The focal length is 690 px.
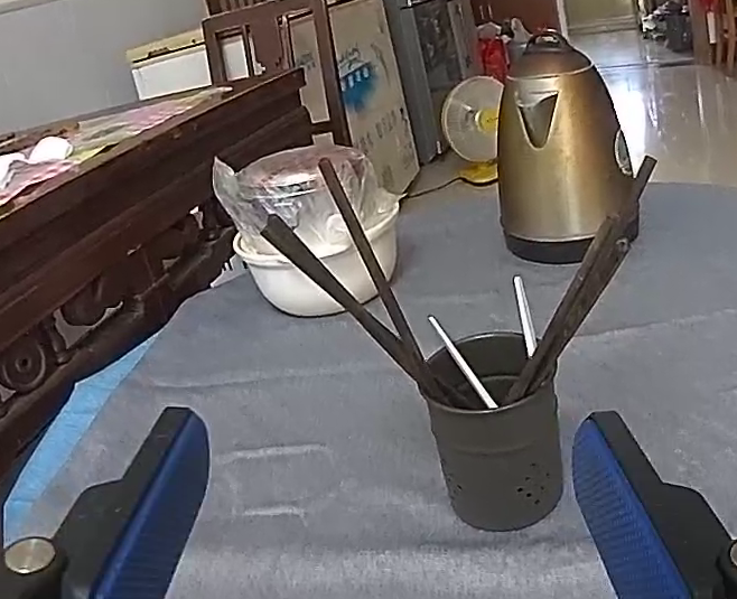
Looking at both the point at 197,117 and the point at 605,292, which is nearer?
the point at 605,292

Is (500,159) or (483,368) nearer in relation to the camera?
(483,368)

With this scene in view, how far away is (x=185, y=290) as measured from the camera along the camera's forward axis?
864 millimetres

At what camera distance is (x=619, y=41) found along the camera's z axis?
4.453 meters

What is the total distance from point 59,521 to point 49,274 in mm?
270

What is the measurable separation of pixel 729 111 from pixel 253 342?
3100mm

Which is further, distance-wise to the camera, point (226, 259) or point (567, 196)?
point (226, 259)

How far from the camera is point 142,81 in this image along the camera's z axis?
1947mm

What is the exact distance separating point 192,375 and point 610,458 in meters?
0.586

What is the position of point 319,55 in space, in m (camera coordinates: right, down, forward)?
(-0.130, -0.636, 1.722)

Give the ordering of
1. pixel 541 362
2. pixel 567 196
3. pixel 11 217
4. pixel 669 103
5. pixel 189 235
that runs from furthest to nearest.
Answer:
pixel 669 103, pixel 189 235, pixel 567 196, pixel 11 217, pixel 541 362

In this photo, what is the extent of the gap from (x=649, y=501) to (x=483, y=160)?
279.8 centimetres

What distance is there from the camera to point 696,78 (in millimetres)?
3566

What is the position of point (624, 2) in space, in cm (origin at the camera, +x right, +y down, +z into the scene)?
(184.4, -210.3, 437.4)

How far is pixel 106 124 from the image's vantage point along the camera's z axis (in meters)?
0.995

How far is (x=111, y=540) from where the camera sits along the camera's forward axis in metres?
0.090

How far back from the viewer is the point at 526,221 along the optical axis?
0.702 metres

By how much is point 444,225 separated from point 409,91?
220.4 centimetres

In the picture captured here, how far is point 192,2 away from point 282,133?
5.558 ft

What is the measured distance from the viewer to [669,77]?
12.146 ft

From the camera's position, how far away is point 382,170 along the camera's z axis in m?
2.561

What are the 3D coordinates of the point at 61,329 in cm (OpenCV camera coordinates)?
(-32.5, 3.7, 67.9)

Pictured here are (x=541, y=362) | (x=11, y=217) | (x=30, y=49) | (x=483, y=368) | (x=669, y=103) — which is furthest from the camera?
(x=669, y=103)
